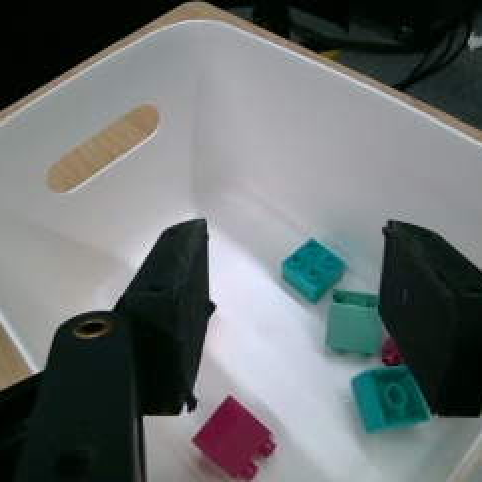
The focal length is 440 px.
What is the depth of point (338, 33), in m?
1.524
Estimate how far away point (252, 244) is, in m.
0.335
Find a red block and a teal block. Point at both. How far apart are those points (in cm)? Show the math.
Red block: pixel (233, 436), depth ~ 23.8 cm
Teal block: pixel (390, 398), depth ~ 23.8 cm
Gap in the image plane ~ 8.8 cm
Depth gap = 23.8 - 23.8 = 0.0 cm
Straight-line distance = sqrt(gap in the image plane**2 + depth gap**2) = sqrt(8.8**2 + 0.0**2) = 8.8 cm
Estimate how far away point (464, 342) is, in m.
0.073
